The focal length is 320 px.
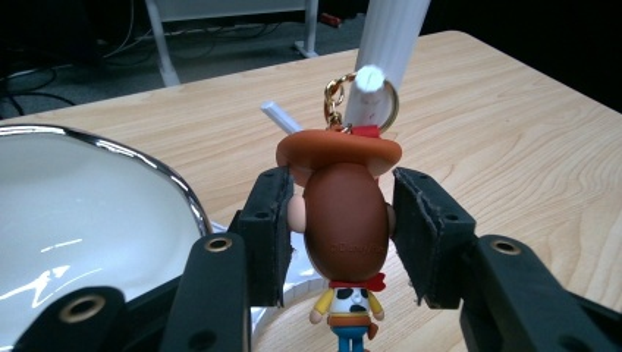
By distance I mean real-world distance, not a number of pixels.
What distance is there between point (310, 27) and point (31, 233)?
1746 millimetres

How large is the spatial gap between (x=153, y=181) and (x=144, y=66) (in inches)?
67.77

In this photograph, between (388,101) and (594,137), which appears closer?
(388,101)

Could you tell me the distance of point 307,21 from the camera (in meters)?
1.68

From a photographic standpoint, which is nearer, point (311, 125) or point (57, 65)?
point (311, 125)

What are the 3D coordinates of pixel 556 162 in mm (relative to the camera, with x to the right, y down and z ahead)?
(251, -15, 323)

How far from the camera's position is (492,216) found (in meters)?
0.27

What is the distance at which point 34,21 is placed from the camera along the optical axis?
1.26m

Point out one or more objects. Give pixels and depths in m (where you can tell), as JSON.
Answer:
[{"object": "gold ring", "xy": [333, 91]}, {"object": "white bowl", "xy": [72, 191], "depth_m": 0.164}]

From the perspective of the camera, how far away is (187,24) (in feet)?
5.97

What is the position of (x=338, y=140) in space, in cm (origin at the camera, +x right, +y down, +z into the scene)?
(0.7, -1.0, 8.8)

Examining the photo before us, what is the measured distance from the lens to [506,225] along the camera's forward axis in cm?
26.1

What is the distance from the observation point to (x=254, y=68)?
5.531 ft

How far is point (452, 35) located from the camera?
521 millimetres

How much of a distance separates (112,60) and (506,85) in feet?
5.92

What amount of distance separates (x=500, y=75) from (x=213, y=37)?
1.80m

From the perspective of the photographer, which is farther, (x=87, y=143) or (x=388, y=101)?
(x=87, y=143)

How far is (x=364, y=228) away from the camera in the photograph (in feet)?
0.27
